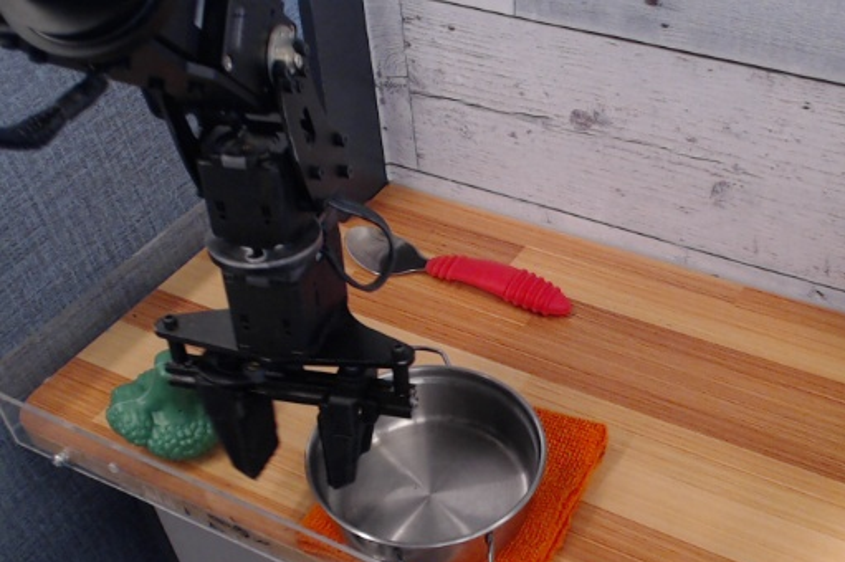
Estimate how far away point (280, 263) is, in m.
0.34
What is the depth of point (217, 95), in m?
0.29
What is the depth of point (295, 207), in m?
0.34
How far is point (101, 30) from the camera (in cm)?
22.9
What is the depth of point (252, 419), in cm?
41.0
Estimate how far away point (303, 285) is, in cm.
35.9
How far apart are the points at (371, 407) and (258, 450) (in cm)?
6.3
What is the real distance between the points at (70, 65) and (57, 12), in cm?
5.2
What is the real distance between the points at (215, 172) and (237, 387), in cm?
9.5
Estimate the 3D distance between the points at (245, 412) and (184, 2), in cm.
18.0
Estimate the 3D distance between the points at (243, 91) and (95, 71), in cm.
4.0
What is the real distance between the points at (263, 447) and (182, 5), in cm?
20.7
